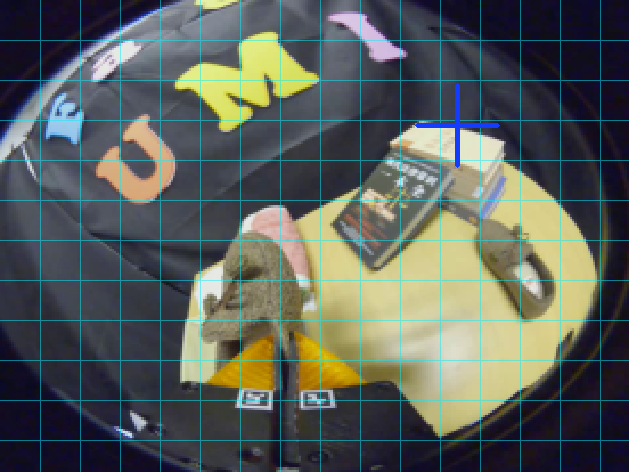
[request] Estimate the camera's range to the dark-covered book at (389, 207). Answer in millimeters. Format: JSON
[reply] {"value_mm": 420}
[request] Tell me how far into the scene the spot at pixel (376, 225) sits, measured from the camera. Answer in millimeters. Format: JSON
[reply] {"value_mm": 428}
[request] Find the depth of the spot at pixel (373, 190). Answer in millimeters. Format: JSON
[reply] {"value_mm": 464}
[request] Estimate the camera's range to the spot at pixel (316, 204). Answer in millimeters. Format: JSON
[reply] {"value_mm": 762}
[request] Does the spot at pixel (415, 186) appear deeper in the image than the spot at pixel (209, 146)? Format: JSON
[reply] {"value": false}
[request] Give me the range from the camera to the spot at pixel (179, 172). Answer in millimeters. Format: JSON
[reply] {"value_mm": 560}
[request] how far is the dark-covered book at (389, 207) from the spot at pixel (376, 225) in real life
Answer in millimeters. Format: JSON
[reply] {"value_mm": 51}
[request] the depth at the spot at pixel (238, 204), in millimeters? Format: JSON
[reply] {"value_mm": 692}
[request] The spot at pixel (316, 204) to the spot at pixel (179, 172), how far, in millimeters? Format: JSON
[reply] {"value_mm": 502}
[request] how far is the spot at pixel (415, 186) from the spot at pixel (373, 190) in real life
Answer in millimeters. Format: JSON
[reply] {"value_mm": 104}
